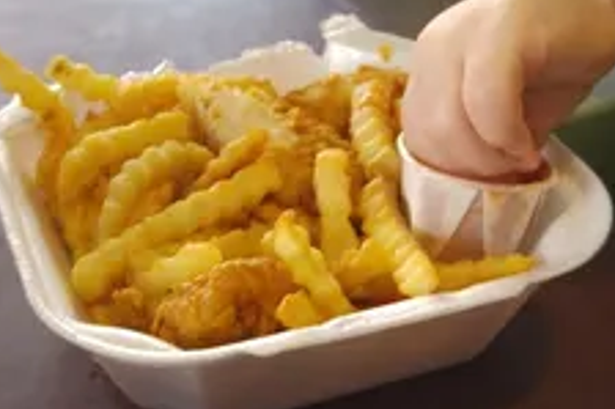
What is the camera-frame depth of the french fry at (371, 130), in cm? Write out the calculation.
Edges: (375, 68), (373, 176)
Actual size across the line of sight ≈ 4.6 cm
Apparent size = √((375 − 373)² + (176 − 68)²) = 108 px
Focal length ≈ 1440 px
Depth = focal length × actual size / apparent size = 1440 × 4.6 / 108 = 61.3 cm
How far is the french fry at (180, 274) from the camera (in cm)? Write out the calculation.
Edges: (139, 287), (220, 247)
Actual size across the line of sight ≈ 3.3 cm
Apparent size = √((220 − 139)² + (287 − 247)²) = 90 px
Depth = focal length × actual size / apparent size = 1440 × 3.3 / 90 = 52.8 cm
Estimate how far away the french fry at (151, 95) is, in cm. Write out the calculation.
Edges: (114, 104), (179, 95)
Actual size across the line of sight ≈ 2.9 cm
Apparent size = √((179 − 114)² + (104 − 95)²) = 66 px
Depth = focal length × actual size / apparent size = 1440 × 2.9 / 66 = 63.3 cm
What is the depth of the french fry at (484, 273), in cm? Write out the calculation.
Edges: (437, 275), (532, 266)
Actual size across the line of sight ≈ 3.6 cm
Apparent size = √((532 − 437)² + (275 − 266)²) = 95 px
Depth = focal length × actual size / apparent size = 1440 × 3.6 / 95 = 54.6 cm
